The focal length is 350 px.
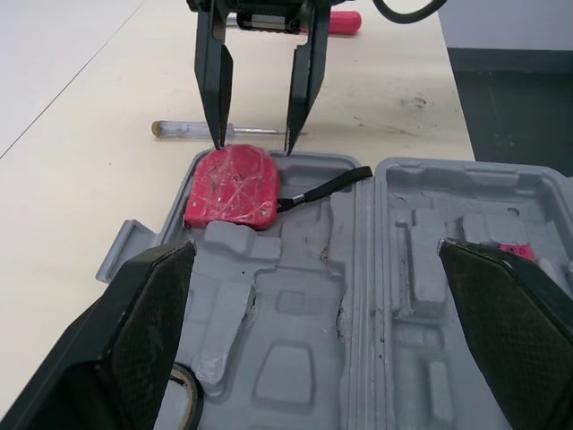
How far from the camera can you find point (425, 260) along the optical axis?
190 mm

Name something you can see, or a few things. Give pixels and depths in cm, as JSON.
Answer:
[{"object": "strap", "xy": [324, 188], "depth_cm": 23.1}]

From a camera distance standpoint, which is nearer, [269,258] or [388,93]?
[269,258]

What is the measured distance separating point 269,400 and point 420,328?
80mm

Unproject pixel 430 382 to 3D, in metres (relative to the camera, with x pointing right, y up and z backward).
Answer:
(0.064, -0.075, -0.159)

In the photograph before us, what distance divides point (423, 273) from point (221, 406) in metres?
0.120

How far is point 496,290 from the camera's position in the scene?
0.246ft

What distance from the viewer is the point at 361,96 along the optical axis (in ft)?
1.033

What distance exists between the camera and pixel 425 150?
0.266 meters

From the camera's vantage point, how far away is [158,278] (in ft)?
0.239

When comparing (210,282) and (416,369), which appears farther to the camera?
(210,282)

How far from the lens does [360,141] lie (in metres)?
0.279

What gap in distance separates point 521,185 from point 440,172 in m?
0.049

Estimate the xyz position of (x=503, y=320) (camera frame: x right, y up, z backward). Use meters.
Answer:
(0.045, -0.022, -0.073)

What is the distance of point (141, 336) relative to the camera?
65 mm

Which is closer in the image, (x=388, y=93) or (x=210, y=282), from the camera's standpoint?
(x=210, y=282)

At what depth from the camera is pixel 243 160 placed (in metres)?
0.238

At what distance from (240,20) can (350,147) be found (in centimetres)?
12.1
